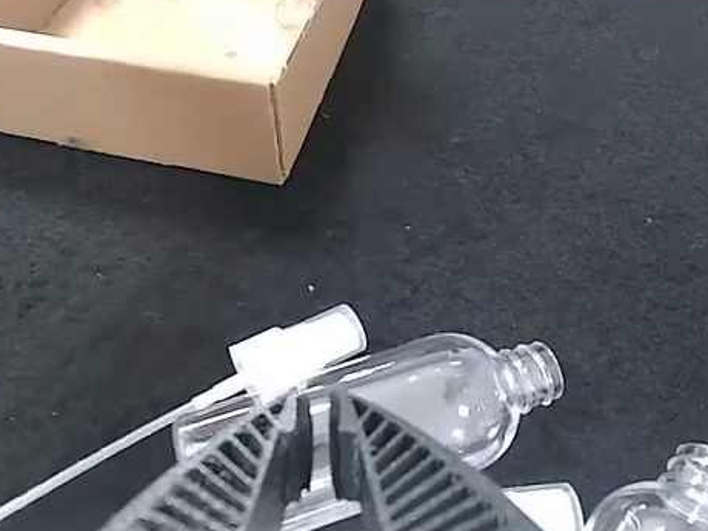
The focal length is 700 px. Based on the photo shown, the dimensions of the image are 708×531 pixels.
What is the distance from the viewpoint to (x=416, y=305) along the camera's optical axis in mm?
244

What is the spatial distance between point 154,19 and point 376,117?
12.1 centimetres

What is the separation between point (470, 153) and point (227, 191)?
0.322ft

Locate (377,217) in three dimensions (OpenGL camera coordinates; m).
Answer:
(0.009, 0.018, -0.266)

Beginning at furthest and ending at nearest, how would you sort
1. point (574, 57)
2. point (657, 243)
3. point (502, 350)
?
point (574, 57) > point (657, 243) > point (502, 350)

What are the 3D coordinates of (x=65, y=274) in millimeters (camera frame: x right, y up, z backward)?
(-105, -3, -255)

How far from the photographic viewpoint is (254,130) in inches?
9.97

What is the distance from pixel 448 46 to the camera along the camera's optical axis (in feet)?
1.052

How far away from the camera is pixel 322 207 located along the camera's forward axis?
0.270 metres

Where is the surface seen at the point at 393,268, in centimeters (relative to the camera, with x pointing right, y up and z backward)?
(1.4, -0.1, -25.3)

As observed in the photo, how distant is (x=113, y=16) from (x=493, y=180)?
0.196 metres

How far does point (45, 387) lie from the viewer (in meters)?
0.232

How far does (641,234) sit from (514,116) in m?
0.074

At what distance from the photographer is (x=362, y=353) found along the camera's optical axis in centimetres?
23.3

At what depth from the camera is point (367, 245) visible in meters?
0.259

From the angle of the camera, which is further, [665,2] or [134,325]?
[665,2]

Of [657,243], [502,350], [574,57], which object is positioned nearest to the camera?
[502,350]

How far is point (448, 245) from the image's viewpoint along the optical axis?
25.8 cm

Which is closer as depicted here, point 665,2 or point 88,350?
point 88,350

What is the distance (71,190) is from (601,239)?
8.01 inches

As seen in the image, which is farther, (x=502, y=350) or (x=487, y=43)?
(x=487, y=43)

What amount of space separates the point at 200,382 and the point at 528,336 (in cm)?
11.1

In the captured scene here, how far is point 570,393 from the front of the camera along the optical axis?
0.224 meters
